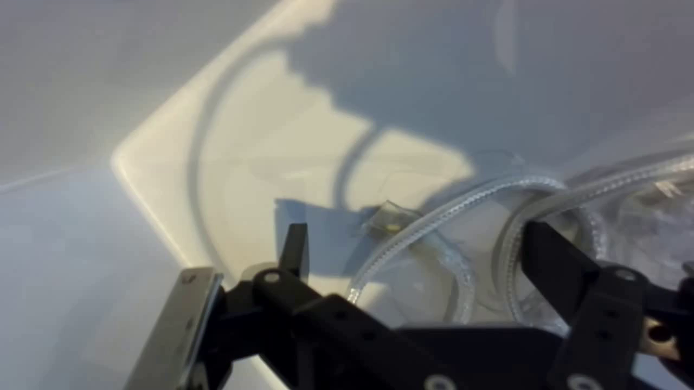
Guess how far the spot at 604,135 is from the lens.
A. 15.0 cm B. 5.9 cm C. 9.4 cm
A.
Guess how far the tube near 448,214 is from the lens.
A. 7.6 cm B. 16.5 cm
B.
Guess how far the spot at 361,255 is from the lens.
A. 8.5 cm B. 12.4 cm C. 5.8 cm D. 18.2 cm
D.
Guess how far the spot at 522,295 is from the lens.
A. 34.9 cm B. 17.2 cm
B.
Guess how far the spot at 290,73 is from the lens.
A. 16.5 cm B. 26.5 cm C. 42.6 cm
A.
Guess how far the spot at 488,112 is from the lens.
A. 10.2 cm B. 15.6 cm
B.
